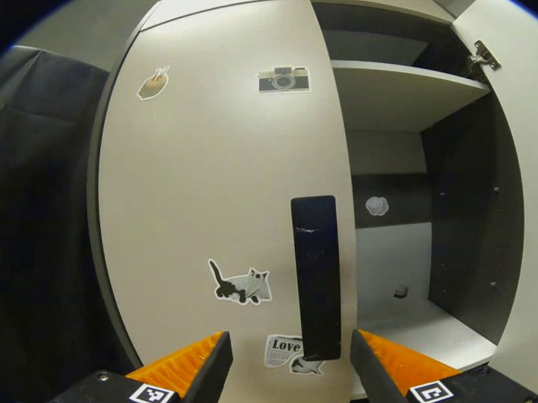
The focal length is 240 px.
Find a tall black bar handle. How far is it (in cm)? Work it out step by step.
Position in the image: (314, 209)
Edge pixels: (297, 280), (340, 276)
Size in pixels = sqrt((340 - 297)^2 + (280 - 276)^2) = 43 px
Physical size: about 2.9 cm
Distance = focal length * physical size / size in pixels = 240 * 2.9 / 43 = 16.2 cm
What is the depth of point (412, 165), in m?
0.495
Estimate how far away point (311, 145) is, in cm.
18.8
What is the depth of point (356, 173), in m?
0.506
